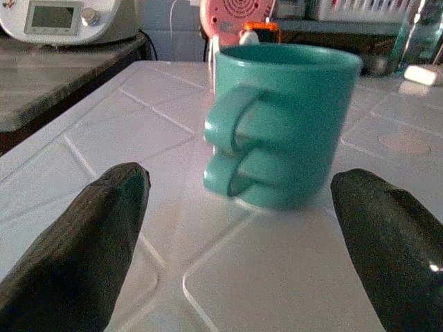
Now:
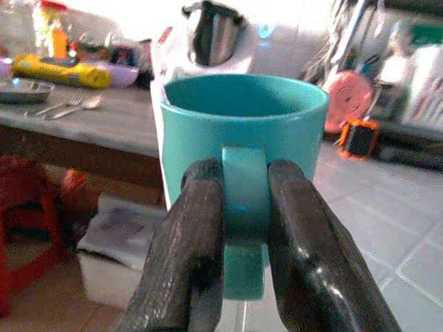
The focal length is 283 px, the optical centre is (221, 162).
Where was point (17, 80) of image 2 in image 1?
out of view
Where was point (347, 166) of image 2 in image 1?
hidden
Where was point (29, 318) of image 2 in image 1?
out of view
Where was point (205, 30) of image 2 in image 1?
out of view
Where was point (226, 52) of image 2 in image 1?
out of view
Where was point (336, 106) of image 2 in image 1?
[227, 10]
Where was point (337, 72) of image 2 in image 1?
out of view
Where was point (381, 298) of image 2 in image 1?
on the gripper
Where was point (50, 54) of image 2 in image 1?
out of view
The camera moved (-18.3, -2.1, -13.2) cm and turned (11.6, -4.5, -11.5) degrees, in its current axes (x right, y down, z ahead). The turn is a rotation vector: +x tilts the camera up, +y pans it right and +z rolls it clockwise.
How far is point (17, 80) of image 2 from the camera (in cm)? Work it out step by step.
In image 1: out of view, so can't triangulate
Depth by eye ≈ 66.3 cm
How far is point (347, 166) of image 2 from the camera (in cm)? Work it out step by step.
In image 1: hidden, so can't triangulate
Depth by eye ≈ 57.7 cm
